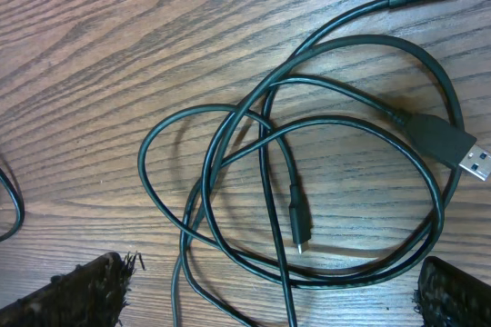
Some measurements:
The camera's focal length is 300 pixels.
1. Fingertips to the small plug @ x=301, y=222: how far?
roughly 8.1 centimetres
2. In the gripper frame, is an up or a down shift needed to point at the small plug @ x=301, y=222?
down
